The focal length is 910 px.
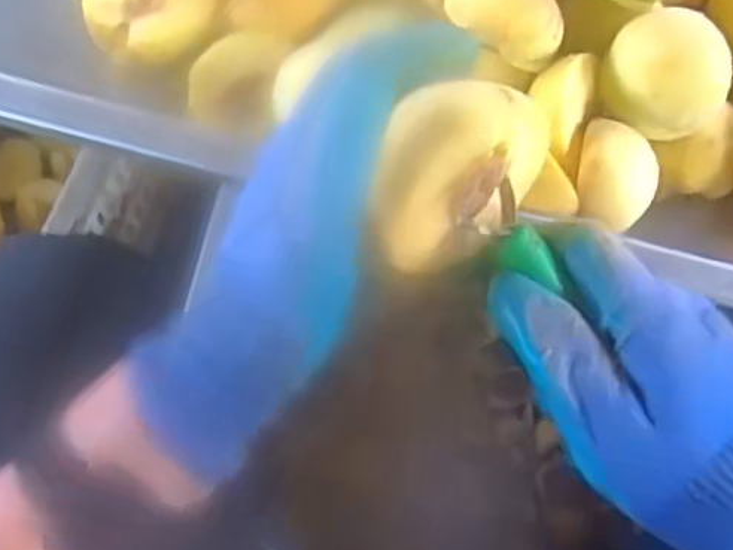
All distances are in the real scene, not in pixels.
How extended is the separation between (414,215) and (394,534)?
333mm

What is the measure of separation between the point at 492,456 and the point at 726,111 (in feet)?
0.831

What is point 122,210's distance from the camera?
2.462ft

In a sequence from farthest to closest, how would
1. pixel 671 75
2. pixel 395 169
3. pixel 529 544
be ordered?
1. pixel 529 544
2. pixel 671 75
3. pixel 395 169

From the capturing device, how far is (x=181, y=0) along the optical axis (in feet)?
1.635

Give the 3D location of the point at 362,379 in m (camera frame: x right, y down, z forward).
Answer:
(-0.002, 0.066, 0.596)

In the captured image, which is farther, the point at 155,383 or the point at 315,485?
the point at 315,485

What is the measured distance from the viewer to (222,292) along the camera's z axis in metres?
0.331

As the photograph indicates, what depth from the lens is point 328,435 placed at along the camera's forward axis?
59.8 centimetres

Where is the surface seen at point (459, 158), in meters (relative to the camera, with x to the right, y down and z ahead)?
(0.031, -0.039, 0.303)

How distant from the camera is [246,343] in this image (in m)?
0.330

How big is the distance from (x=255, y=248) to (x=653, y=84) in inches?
9.29

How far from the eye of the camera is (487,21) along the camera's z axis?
460mm

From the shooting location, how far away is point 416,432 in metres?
0.593

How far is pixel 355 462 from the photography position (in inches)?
23.48

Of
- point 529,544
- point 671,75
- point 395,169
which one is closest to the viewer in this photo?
point 395,169

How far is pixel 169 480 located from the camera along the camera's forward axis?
0.327 meters

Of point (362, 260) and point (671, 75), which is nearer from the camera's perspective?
point (362, 260)

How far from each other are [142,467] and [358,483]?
28.6 cm

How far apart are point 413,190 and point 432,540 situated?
0.341 metres

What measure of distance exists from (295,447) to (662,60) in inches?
12.90

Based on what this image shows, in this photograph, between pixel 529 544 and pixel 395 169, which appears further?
pixel 529 544

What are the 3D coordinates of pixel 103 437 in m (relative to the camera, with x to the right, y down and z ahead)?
(-0.091, 0.056, 0.326)
